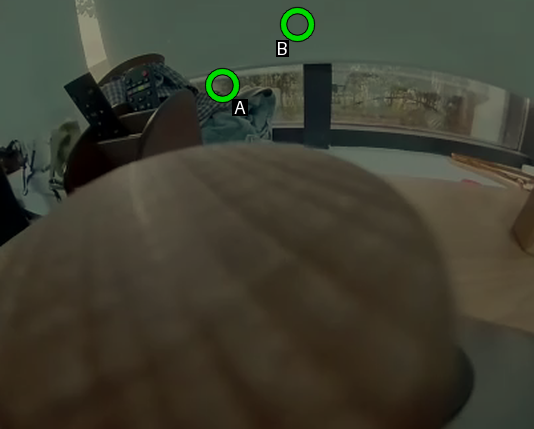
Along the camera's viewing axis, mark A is 0.59 m out.
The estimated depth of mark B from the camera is 0.39 m.
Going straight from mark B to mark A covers 0.31 m.
